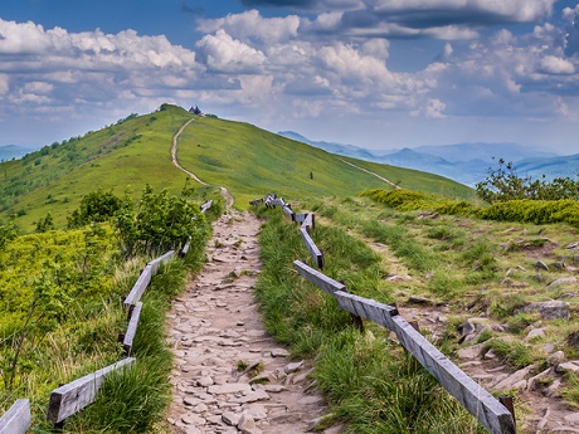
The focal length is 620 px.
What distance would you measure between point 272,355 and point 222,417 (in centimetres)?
213

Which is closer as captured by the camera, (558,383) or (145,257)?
(558,383)

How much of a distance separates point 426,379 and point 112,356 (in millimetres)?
3785

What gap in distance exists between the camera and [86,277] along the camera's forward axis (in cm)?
1193

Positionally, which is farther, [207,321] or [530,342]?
[207,321]

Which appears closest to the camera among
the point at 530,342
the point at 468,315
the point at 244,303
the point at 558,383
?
the point at 558,383

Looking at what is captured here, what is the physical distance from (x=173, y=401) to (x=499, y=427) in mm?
3946

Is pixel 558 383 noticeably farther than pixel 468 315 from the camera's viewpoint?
No

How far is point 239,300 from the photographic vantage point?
12.5 metres

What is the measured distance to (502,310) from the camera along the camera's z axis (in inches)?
359

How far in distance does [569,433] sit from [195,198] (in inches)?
1959

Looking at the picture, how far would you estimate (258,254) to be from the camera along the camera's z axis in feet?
56.7

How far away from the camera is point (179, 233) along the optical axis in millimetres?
15286

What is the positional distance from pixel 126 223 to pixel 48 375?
28.0 ft

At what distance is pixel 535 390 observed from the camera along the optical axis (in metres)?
6.48

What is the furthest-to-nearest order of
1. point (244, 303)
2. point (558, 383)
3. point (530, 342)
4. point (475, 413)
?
point (244, 303)
point (530, 342)
point (558, 383)
point (475, 413)

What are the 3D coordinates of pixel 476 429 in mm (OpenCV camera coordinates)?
(1455, 1673, 5012)

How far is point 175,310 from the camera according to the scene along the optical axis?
11516 millimetres

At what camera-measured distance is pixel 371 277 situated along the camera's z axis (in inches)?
456

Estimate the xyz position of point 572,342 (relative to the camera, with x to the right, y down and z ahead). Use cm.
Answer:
(316, 142, 732)

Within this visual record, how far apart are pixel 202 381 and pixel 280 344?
184 centimetres

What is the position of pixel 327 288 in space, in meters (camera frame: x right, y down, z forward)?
(0.58, 1.12, 9.70)

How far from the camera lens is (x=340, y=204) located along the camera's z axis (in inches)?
1182
